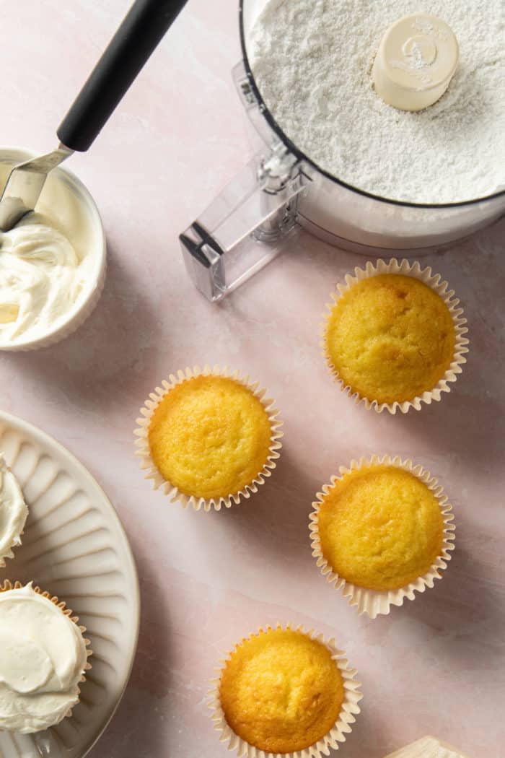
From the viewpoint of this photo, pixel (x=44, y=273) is 535mm away.
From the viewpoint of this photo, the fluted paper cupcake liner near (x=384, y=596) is 543mm away.
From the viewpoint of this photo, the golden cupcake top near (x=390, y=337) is 529mm away.
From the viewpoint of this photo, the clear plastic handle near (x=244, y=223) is 505mm away.
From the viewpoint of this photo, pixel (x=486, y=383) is 568mm away.
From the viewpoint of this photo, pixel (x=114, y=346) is 569mm away.
